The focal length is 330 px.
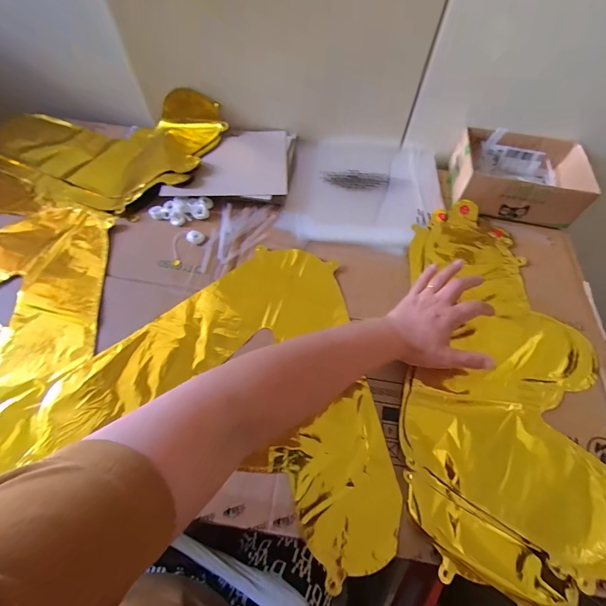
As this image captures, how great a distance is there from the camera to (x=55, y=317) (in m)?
0.430

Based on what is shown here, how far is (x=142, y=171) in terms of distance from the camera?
1.996 feet

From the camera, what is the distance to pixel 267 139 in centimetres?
57.9

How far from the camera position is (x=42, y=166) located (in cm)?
57.5

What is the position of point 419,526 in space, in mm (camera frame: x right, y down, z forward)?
(116, 224, 330)

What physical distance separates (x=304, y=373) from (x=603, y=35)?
676 millimetres

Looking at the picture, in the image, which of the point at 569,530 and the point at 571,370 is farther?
the point at 571,370

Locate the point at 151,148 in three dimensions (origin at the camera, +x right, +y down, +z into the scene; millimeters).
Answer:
(-281, -286, 610)

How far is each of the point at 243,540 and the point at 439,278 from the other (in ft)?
1.721

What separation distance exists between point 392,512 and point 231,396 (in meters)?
0.228

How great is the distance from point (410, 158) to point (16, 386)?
0.666 metres

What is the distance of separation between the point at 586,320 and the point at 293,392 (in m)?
0.433

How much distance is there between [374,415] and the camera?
0.376 m

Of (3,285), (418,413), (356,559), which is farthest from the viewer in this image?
(3,285)

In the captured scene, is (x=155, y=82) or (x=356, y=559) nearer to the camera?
(x=356, y=559)

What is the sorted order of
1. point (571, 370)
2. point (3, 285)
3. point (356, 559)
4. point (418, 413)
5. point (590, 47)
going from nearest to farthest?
point (356, 559) < point (418, 413) < point (571, 370) < point (3, 285) < point (590, 47)

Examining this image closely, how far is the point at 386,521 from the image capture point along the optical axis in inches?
13.04

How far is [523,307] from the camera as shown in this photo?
0.451 metres

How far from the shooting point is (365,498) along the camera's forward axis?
342 millimetres

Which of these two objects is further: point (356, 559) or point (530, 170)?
point (530, 170)

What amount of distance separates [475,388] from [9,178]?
34.85 inches

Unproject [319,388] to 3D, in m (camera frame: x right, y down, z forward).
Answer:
(0.014, 0.074, 0.285)

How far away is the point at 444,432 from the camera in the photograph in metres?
0.367
